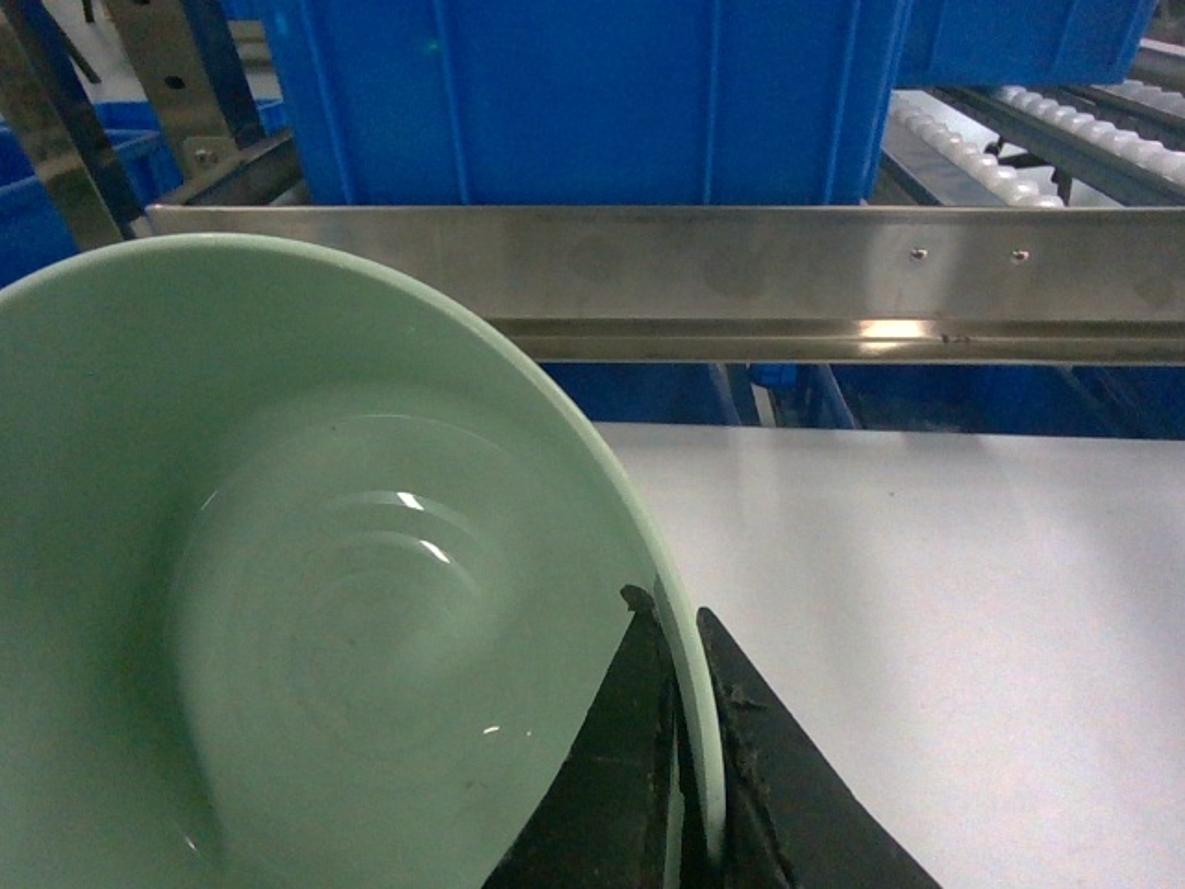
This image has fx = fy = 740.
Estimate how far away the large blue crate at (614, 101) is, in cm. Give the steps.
Physical size: about 32.1 cm
Edges: (286, 101), (885, 101)
Size in pixels = 885 - 286 = 599 px
Depth = focal length * physical size / size in pixels = 740 * 32.1 / 599 = 39.7 cm
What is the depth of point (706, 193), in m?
0.411
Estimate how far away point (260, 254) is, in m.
0.077
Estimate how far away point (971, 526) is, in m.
0.487
